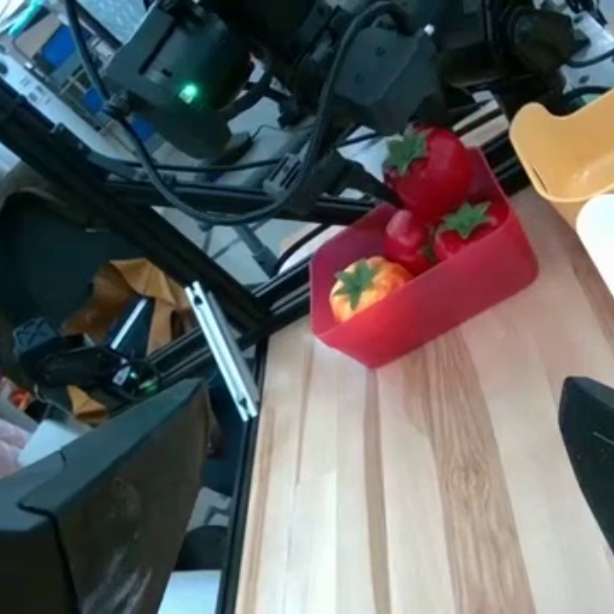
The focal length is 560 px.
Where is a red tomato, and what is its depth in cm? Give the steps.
Position in the image: (427, 164)
Endpoints: (398, 193), (462, 145)
Apparent size = sqrt((462 - 398)^2 + (193 - 145)^2) = 80 px
Physical size: about 6.1 cm
Distance from the camera = focal length * physical size / apparent size = 560 * 6.1 / 80 = 42.7 cm
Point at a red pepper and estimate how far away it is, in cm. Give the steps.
Position in the image: (476, 219)
Endpoints: (434, 247), (500, 202)
Apparent size = sqrt((500 - 434)^2 + (247 - 202)^2) = 80 px
Physical size: about 6.0 cm
Distance from the camera = focal length * physical size / apparent size = 560 * 6.0 / 80 = 42.0 cm
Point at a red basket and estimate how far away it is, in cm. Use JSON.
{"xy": [492, 270], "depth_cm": 41.7}
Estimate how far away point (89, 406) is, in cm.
108.3
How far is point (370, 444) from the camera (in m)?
0.437
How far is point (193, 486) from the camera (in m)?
0.096
